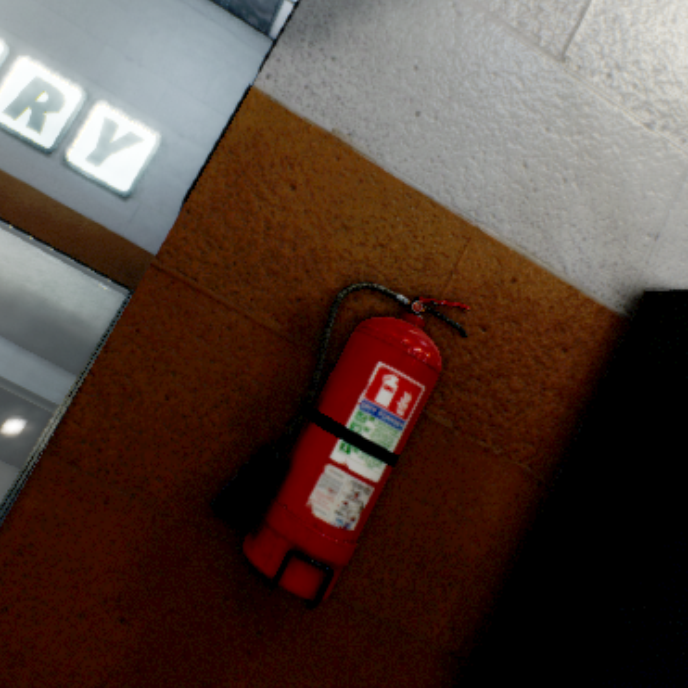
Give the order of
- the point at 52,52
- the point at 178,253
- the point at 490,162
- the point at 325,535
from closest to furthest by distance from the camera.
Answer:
the point at 325,535 < the point at 178,253 < the point at 490,162 < the point at 52,52

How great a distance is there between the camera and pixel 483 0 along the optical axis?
139 cm

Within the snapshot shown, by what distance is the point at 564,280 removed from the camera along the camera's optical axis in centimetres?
151

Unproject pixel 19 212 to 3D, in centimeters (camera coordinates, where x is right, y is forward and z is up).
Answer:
(-343, 574, 139)

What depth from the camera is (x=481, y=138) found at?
141 centimetres

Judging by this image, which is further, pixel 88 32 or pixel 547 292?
pixel 88 32

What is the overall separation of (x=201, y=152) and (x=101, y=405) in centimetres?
571

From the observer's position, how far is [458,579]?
1467 mm

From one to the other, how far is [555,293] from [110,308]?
1432mm

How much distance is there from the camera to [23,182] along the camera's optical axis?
573cm

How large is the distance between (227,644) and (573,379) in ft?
3.26

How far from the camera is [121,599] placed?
4.02ft

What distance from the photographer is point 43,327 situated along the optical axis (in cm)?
196

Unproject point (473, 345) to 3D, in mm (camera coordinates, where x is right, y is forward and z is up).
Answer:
(290, 1442, 3)

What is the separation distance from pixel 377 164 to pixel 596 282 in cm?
62

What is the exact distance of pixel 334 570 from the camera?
45.9 inches

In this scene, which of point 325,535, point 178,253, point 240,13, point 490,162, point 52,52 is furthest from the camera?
point 240,13

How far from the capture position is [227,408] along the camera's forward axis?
49.9 inches

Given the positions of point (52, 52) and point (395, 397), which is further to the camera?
point (52, 52)

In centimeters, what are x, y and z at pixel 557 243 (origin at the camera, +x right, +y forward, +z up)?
(50, 150, 25)

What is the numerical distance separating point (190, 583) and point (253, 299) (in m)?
0.61

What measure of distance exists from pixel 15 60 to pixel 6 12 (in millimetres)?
522
